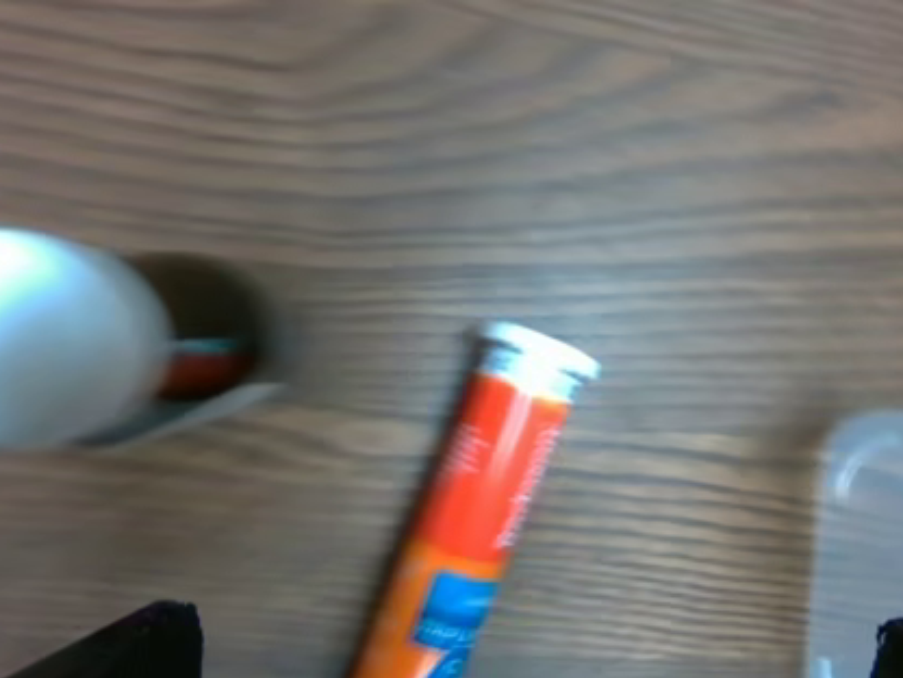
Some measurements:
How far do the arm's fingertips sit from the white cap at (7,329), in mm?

Approx. 81 mm.

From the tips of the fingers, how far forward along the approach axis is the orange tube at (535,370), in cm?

Approx. 9.9 cm.

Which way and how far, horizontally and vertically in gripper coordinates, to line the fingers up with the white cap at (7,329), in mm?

69 mm to the left, 39 mm up.

